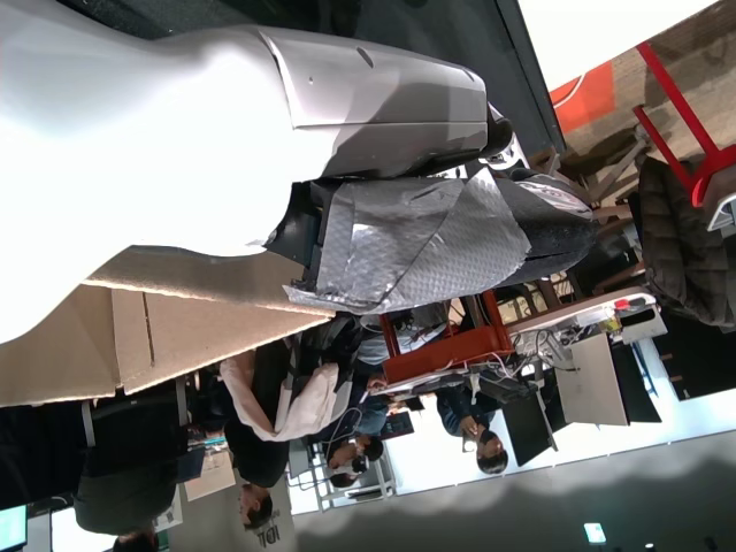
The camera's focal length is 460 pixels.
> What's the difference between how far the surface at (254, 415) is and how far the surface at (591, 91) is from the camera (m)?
The surface at (254, 415) is farther by 0.34 m.
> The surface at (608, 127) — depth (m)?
Close to 1.69 m.
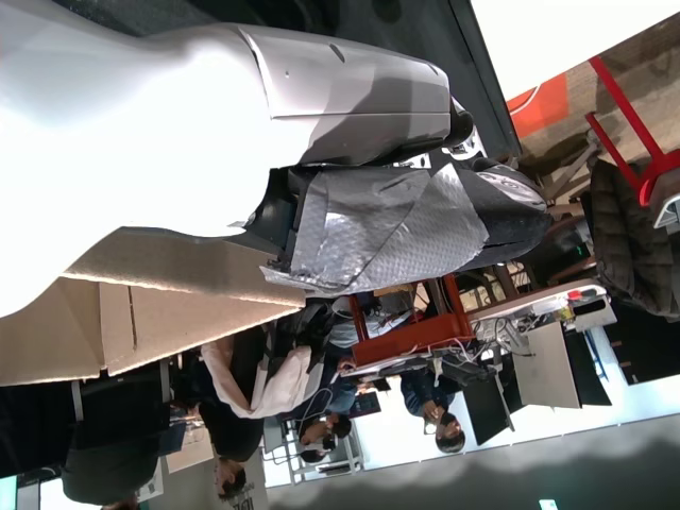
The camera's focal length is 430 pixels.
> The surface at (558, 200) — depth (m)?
Close to 2.14 m.
